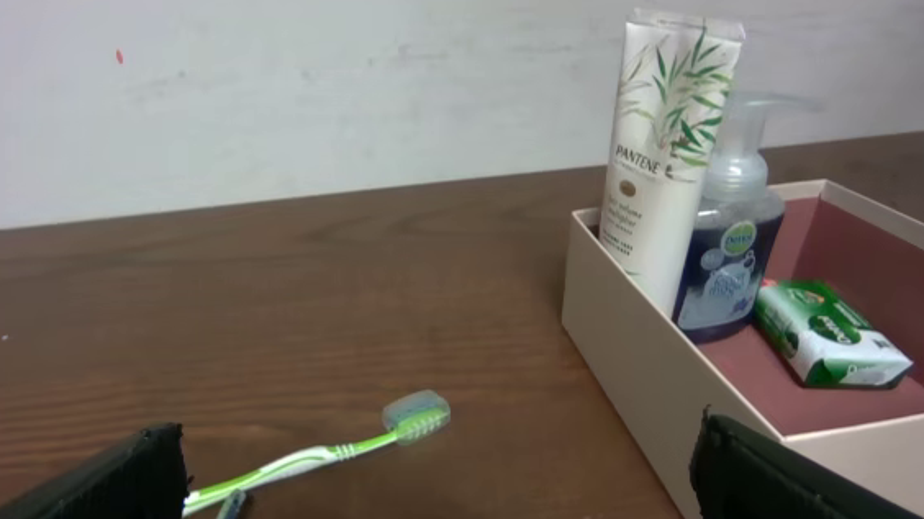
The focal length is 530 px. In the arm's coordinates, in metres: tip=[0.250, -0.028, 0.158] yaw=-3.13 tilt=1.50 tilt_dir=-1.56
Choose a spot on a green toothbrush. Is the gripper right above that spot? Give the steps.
Green toothbrush: pixel (415, 415)
Where the gripper would land: below the picture
Gap right in the picture ~ -0.012 m
Gap up in the picture ~ 0.162 m
Picture right, in the arm's axes = (cos(yaw), sin(yaw)) = (cos(-3.13), sin(-3.13)) = (-1.000, -0.012)
Picture up, in the arm's axes = (-sin(yaw), cos(yaw)) = (0.012, -1.000)
Move = gap right * picture right + gap up * picture up = -0.012 * (-1.000, -0.012) + 0.162 * (0.012, -1.000) = (0.014, -0.162) m
New position = tip + move = (0.250, -0.028) + (0.014, -0.162) = (0.264, -0.190) m
Distance to move = sqrt(0.014**2 + (-0.162)**2) = 0.163 m
Lined up (within 0.02 m)? 0.163 >= 0.02, so no
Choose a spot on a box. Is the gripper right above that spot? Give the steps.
Box: pixel (852, 243)
Where the gripper would land: below the picture
Gap right in the picture ~ 0.279 m
Gap up in the picture ~ 0.242 m
Picture right, in the arm's axes = (cos(yaw), sin(yaw)) = (cos(-3.13), sin(-3.13)) = (-1.000, -0.012)
Picture up, in the arm's axes = (-sin(yaw), cos(yaw)) = (0.012, -1.000)
Move = gap right * picture right + gap up * picture up = 0.279 * (-1.000, -0.012) + 0.242 * (0.012, -1.000) = (-0.276, -0.245) m
New position = tip + move = (0.250, -0.028) + (-0.276, -0.245) = (-0.026, -0.273) m
Distance to move = sqrt((-0.276)**2 + (-0.245)**2) = 0.369 m
Lined up (within 0.02 m)? 0.369 >= 0.02, so no
